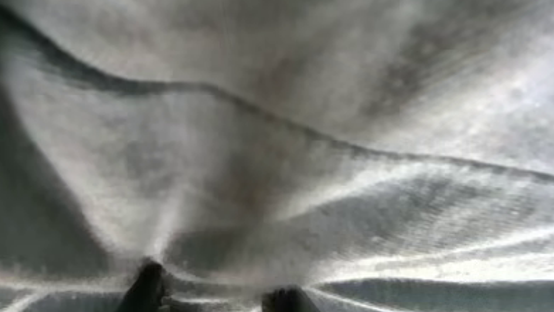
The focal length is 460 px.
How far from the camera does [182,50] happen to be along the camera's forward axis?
0.056 metres

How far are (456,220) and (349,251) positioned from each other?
1.8 cm

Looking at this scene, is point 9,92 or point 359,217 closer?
point 9,92

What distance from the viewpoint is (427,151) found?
2.72 inches

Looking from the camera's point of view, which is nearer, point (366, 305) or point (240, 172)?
point (240, 172)

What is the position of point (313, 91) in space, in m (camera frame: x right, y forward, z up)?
(0.005, 0.061, 0.009)

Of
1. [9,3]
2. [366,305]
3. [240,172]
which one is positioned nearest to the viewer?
[9,3]

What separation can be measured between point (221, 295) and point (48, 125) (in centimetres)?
4.6

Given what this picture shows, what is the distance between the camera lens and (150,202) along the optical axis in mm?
72

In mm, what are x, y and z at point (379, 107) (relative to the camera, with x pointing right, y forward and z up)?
(13, 62, 7)

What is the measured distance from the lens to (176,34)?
54 mm

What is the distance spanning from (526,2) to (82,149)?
0.192 ft

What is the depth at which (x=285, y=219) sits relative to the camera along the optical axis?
0.078 metres

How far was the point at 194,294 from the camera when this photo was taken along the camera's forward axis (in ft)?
0.286

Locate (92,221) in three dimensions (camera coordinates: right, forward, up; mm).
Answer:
(-31, 75, -11)

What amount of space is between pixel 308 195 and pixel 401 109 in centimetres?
2.0

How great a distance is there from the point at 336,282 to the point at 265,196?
1.23 inches

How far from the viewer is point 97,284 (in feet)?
0.272

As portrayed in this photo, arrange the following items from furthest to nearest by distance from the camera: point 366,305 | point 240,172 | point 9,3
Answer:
point 366,305
point 240,172
point 9,3

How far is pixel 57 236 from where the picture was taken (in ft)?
0.245

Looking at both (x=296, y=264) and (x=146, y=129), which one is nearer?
(x=146, y=129)

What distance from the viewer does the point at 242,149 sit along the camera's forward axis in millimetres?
67
